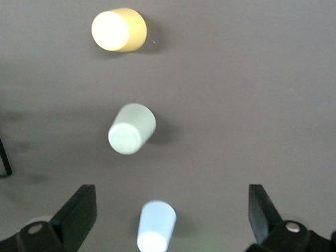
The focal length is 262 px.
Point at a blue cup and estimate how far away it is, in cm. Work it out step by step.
Pixel: (156, 230)
Opposite edges: (139, 225), (171, 233)
Size in pixels = √((171 − 139)² + (233 − 225)²) = 33 px
Actual size ≈ 6.7 cm
Distance = focal length × actual size / size in pixels = 262 × 6.7 / 33 = 53.2 cm
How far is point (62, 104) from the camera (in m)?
0.510
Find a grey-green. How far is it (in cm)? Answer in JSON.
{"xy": [130, 130], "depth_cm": 42.0}
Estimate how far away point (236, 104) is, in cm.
49.3
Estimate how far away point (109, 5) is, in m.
0.453
